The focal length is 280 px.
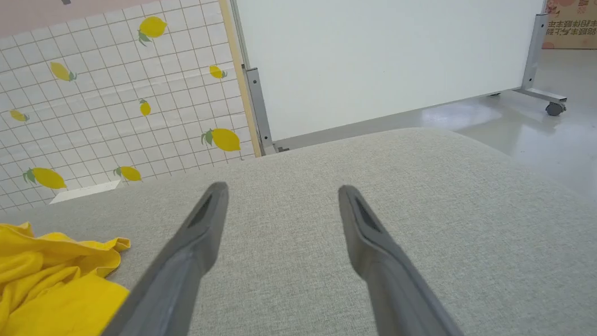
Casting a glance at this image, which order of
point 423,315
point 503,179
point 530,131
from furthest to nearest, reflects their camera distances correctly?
point 530,131, point 503,179, point 423,315

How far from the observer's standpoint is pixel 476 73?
1.155 m

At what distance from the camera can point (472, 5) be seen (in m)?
1.020

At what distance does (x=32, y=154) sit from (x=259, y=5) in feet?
2.758

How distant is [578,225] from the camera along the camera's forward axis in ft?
0.803

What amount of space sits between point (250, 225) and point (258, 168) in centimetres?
12.6

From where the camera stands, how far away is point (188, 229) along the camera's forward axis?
8.1 cm

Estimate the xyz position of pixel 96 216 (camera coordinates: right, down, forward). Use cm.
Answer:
(-24.8, 6.0, 32.4)

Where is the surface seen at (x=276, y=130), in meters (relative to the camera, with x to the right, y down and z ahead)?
(-0.083, -0.146, 1.087)

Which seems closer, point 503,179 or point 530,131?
point 503,179

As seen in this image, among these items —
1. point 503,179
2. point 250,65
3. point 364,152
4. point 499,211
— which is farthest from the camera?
point 250,65

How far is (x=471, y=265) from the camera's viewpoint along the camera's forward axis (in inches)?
8.66

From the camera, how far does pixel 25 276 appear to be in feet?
0.642

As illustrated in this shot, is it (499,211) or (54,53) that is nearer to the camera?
(499,211)

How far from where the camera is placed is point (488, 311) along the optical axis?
0.610 ft

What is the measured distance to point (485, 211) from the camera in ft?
0.894

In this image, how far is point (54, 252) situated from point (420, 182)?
0.354 meters

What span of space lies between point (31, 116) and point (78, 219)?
2.188 feet

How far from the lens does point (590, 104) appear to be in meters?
1.166

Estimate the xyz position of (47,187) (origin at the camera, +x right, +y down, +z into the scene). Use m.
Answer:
(-0.813, 0.063, 0.830)

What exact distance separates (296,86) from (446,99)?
0.621m

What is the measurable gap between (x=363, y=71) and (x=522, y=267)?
3.083 ft

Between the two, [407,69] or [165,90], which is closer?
[165,90]
